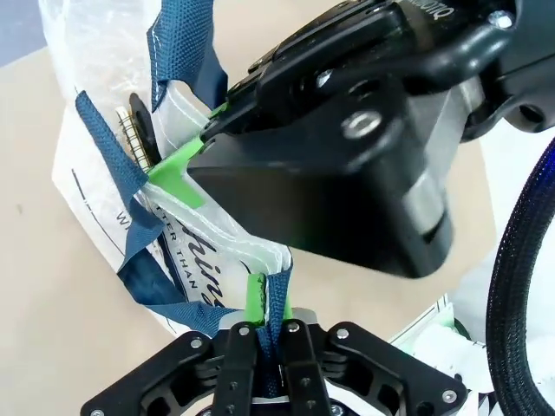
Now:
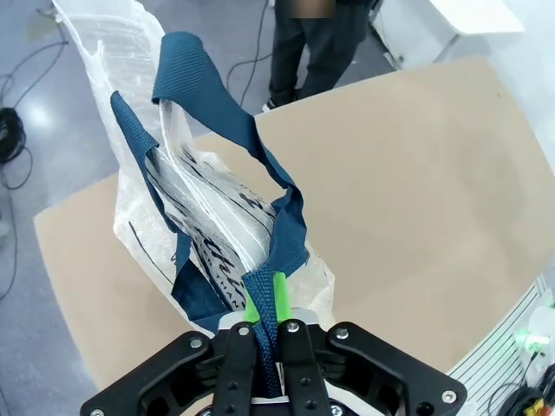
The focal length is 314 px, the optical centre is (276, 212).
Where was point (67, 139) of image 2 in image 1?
out of view
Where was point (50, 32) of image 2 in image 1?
out of view
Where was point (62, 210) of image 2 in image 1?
out of view
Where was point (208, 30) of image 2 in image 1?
out of view
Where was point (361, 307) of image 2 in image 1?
[139, 333]
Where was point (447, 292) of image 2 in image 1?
hidden
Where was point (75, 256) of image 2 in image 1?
out of view
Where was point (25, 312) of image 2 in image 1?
out of view
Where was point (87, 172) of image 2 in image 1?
out of view
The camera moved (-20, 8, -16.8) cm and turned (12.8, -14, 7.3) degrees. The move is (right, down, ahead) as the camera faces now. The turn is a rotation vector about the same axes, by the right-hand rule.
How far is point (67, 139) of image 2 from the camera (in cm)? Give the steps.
Match in image 1: out of view, so can't triangulate
Estimated depth ≈ 136.5 cm
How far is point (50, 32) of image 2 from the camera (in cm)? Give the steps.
Match in image 1: out of view, so can't triangulate
Estimated depth ≈ 146.2 cm
